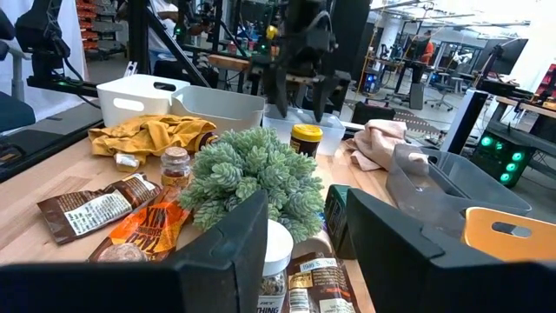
Q: Scanning the image like a line of Arabic text, which would you come to first, the green spiky plant ball near <249, 163> or the orange taco-seasoning packet near <140, 230>?
A: The green spiky plant ball.
Q: If the arm reached for the image centre instead of the orange taco-seasoning packet near <140, 230>, which way would it need to shift to reach the orange taco-seasoning packet near <140, 230>, left or right?
A: Left.
Q: If you crop this photo a little at a time from the top edge, which of the green spiky plant ball near <249, 163> or the orange taco-seasoning packet near <140, 230> gets cut off first?
A: The green spiky plant ball.
